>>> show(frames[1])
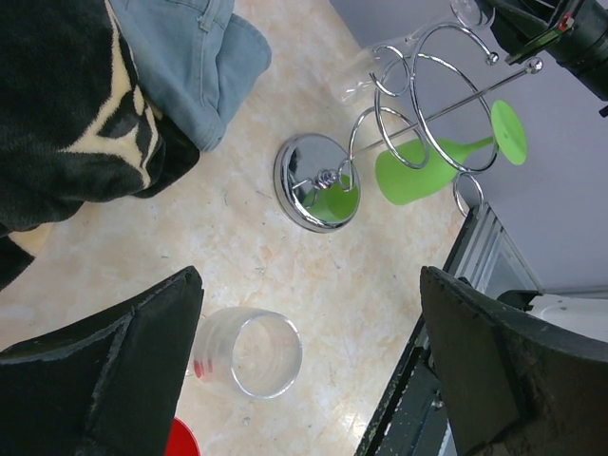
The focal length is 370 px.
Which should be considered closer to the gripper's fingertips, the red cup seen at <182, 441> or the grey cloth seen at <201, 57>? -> red cup
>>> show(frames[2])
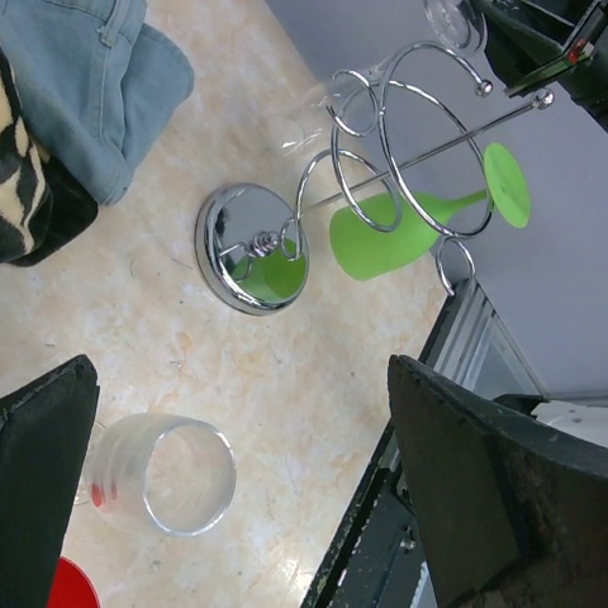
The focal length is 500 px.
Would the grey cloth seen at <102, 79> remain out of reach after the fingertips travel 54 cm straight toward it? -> no
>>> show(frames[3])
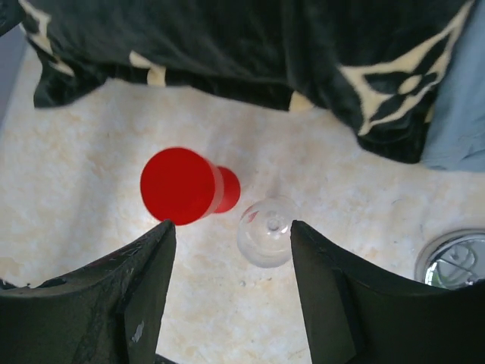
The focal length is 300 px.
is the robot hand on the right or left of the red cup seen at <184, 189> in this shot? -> right
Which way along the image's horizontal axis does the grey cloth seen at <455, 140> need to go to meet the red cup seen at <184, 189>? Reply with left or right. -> left
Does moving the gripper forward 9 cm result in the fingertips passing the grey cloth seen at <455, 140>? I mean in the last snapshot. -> no
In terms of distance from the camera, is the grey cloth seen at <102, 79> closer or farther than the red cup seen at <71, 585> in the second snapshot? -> farther
